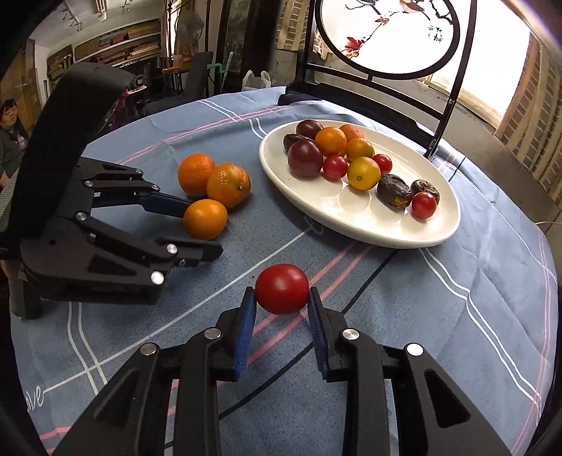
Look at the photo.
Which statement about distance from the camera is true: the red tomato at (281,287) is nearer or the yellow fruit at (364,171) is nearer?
the red tomato is nearer
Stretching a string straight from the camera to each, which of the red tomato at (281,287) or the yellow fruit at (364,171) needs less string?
the red tomato
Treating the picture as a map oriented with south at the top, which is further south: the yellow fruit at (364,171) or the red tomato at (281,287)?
the yellow fruit
